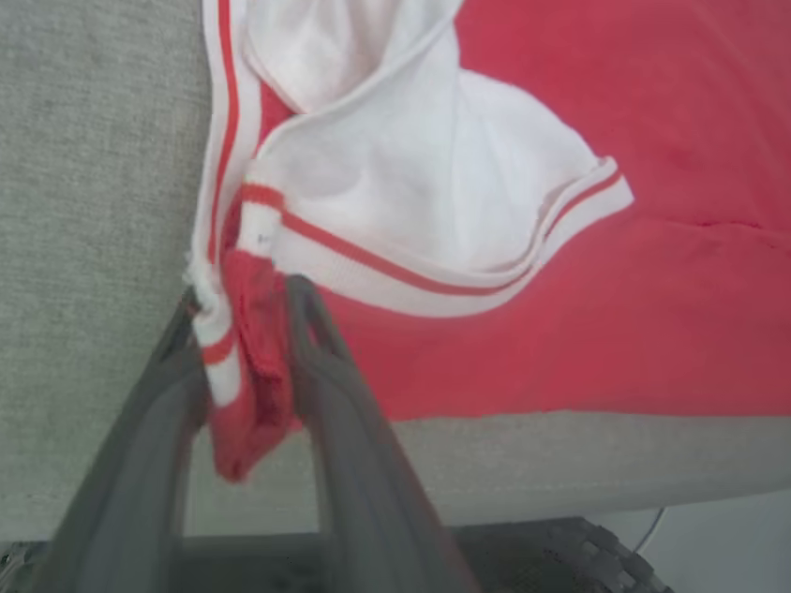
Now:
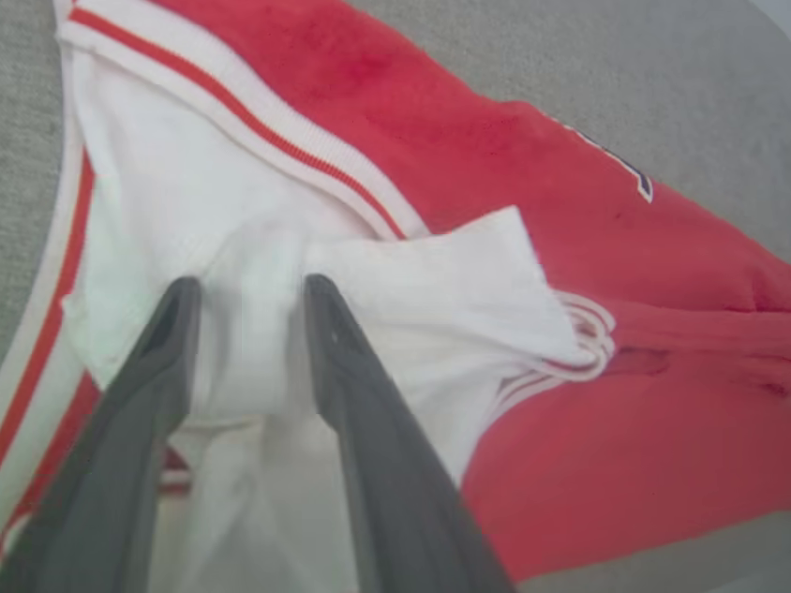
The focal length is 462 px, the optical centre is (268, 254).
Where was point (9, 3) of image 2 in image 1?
out of view
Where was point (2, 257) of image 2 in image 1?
[150, 84]
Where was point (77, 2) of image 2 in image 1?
out of view
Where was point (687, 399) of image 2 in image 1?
[750, 283]
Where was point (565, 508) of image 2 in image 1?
[625, 366]
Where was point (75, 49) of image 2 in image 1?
out of view
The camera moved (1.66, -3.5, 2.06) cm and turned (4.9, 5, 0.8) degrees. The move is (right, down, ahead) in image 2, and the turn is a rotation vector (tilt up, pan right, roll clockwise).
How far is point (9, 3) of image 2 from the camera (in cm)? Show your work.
Same point in image 1: out of view, so can't triangulate
Depth ≈ 11.3 cm
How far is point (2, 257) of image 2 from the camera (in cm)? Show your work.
Same point in image 1: (150, 84)
Lens distortion: small
With the camera's turn undone = (150, 84) rotated by (-4.9, -5, -0.8) degrees = (108, 126)
Shift in y = 126 − 257 = -131 px
Pixels from centre = 126 − 254 = -128 px
Depth = (focal length × move down − pixels from centre × move ahead) / shift = (462 × (-3.5) − (-128) × 2.06) / (-131) = (-1617 − (-263.68)) / (-131) = -1353.32 / (-131) = 10.3 cm
